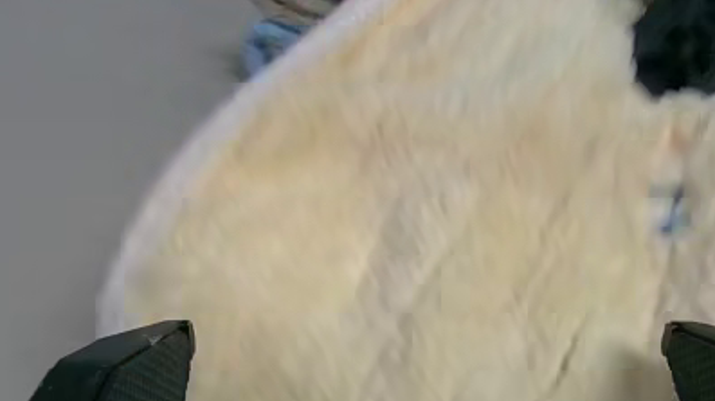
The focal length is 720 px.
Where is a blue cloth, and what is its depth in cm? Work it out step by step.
Location: (272, 36)
Edges: (243, 60), (287, 23)
Apparent size = √((287 - 243)² + (60 - 23)²) = 57 px
True size ≈ 3.2 cm
Depth = focal length · true size / apparent size = 720 · 3.2 / 57 = 40.4 cm
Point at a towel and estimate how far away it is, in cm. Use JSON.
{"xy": [433, 238], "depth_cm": 12.1}
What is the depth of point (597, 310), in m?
0.114
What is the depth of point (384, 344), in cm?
11.0
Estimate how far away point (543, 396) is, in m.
0.106
